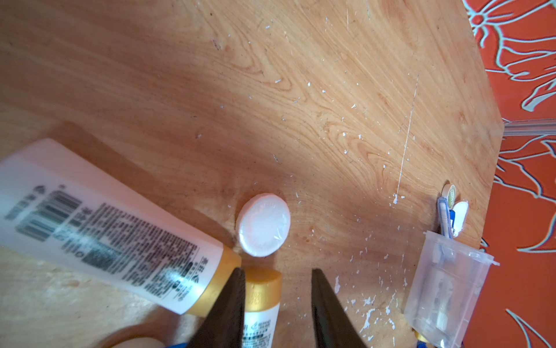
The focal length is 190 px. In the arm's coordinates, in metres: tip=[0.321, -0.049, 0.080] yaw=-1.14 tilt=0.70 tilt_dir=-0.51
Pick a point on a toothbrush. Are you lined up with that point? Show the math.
Toothbrush: at (444, 217)
Where the gripper would land if it went straight down: (239, 239)
Gap right in the picture: about 0.387 m
Gap up in the picture: about -0.054 m (as if seen from straight overhead; perspective puts the point's pixel above the landing spot)
Picture right, in the arm's axes = (cos(yaw), sin(yaw)) = (cos(-1.14), sin(-1.14)) = (0.418, -0.909)
Picture up, in the arm's axes = (-sin(yaw), cos(yaw)) = (0.909, 0.418)
Move = gap right * picture right + gap up * picture up = 0.387 * (0.418, -0.909) + (-0.054) * (0.909, 0.418) = (0.113, -0.374) m
Goal = tip + move = (0.321, -0.049) + (0.113, -0.374) = (0.434, -0.423) m
Distance to move = sqrt(0.113^2 + (-0.374)^2) = 0.391 m
Lined up (within 0.02 m)? 0.391 >= 0.02, so no
